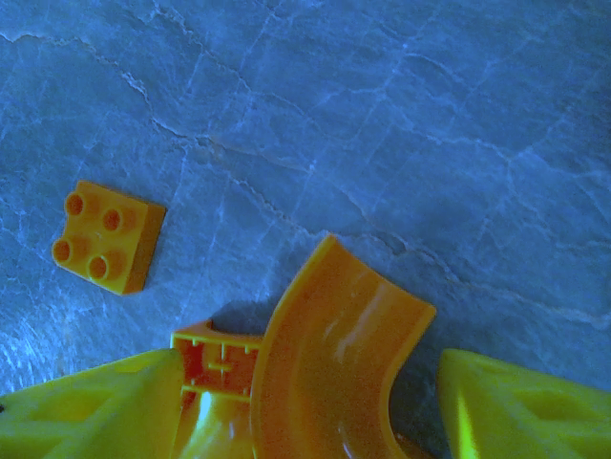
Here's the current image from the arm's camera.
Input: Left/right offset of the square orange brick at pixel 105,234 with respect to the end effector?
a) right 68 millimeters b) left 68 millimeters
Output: b)
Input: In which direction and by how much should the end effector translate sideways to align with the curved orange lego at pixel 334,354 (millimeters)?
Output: right 6 millimeters
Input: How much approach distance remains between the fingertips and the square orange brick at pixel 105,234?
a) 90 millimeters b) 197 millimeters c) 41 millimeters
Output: c)
